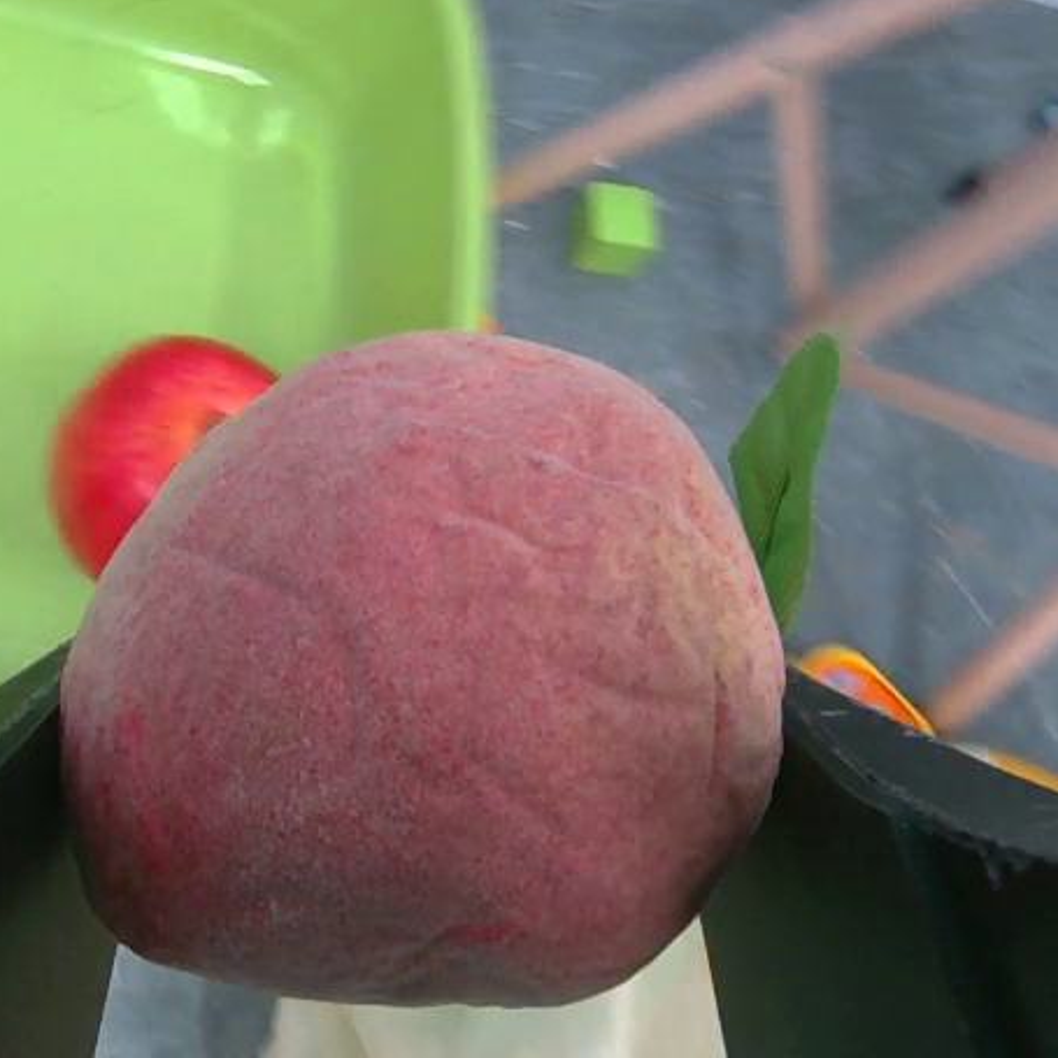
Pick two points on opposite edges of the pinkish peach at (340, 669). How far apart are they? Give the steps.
Real size ~ 6.8 cm
Edges: (66, 669), (784, 669)
Size in pixels = 784 - 66 = 718 px
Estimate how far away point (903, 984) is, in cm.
7.5
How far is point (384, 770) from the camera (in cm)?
8.1
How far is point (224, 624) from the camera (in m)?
0.086
